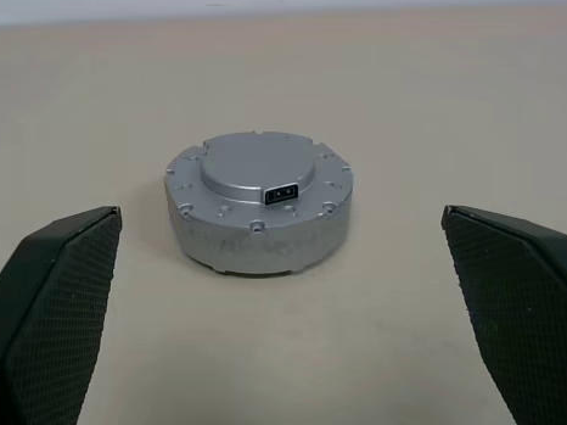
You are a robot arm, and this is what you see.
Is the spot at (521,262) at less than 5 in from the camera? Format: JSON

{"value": true}

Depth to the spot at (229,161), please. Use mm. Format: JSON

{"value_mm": 226}

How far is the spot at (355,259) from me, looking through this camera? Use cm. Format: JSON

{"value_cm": 22.0}

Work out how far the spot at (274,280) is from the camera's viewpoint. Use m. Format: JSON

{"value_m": 0.209}

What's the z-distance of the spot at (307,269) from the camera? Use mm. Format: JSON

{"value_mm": 214}

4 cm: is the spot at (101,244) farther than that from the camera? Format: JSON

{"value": true}

